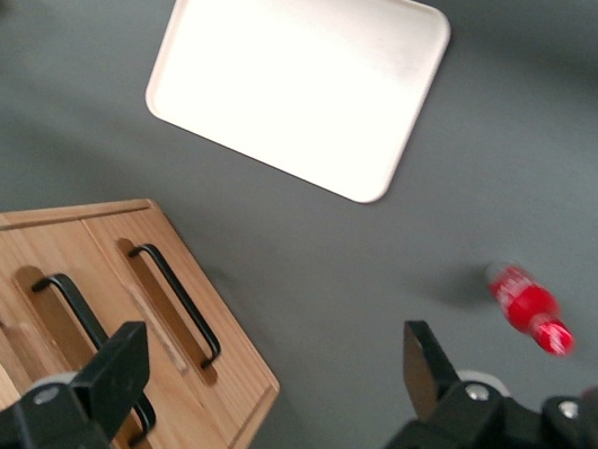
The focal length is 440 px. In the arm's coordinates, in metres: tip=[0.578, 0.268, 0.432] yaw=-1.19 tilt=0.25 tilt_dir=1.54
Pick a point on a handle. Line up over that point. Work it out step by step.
Handle: at (149, 247)
Going straight down, the gripper lands at: (370, 208)
Gap right in the image ≈ -0.258 m
Gap up in the image ≈ -0.038 m
Image right, in the arm's axes = (cos(yaw), sin(yaw)) = (cos(-1.19), sin(-1.19)) = (0.372, -0.928)
Image up, in the arm's axes = (-sin(yaw), cos(yaw)) = (0.928, 0.372)
Move = gap right × image right + gap up × image up = -0.258 × (0.372, -0.928) + (-0.038) × (0.928, 0.372) = (-0.131, 0.225) m
New position = tip + move = (0.578, 0.268) + (-0.131, 0.225) = (0.447, 0.493) m
Length of the move = √((-0.131)² + 0.225²) = 0.260 m
Already lined up (within 0.02 m)? 0.260 ≥ 0.02, so no
